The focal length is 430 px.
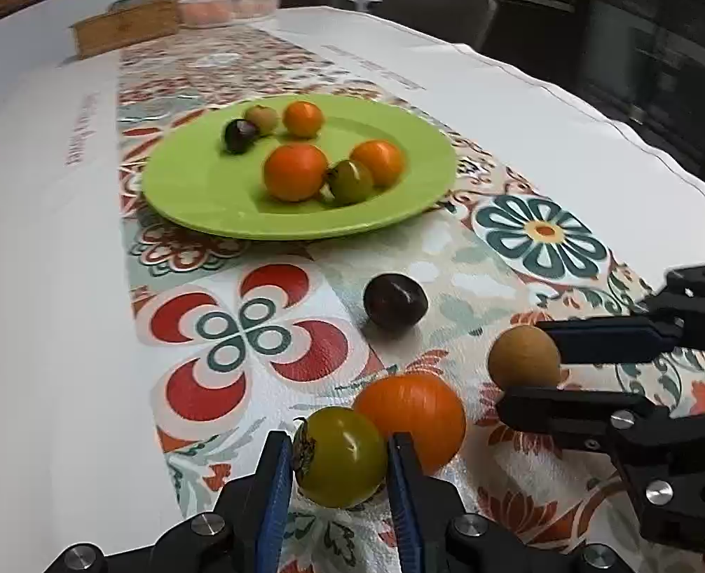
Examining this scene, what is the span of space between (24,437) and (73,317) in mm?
74

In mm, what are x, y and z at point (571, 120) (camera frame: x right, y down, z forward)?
(264, -207, 449)

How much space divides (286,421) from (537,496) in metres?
0.103

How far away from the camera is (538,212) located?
0.926 ft

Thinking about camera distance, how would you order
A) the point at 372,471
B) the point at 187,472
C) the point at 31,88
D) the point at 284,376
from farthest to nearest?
the point at 31,88
the point at 284,376
the point at 187,472
the point at 372,471

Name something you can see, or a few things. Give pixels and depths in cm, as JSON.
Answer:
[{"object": "orange", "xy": [417, 420], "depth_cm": 13.0}, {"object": "dark plum", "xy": [396, 299], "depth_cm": 18.5}, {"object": "green tomato", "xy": [339, 455], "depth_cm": 10.6}, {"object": "green plate", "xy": [204, 202], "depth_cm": 25.1}]

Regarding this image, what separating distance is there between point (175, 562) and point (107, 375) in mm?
139

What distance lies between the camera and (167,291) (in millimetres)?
212

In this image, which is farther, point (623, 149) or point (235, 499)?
point (623, 149)

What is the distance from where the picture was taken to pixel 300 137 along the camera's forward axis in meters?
0.327

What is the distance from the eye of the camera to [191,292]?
212 millimetres

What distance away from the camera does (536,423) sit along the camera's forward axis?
0.130m

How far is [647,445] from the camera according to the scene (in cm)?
8.9

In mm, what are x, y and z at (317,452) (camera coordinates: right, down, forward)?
(-9, 43, 107)

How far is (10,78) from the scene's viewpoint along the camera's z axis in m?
1.276

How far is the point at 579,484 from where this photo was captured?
0.468 ft

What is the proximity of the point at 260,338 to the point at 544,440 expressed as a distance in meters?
0.133

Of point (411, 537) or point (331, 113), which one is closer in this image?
point (411, 537)
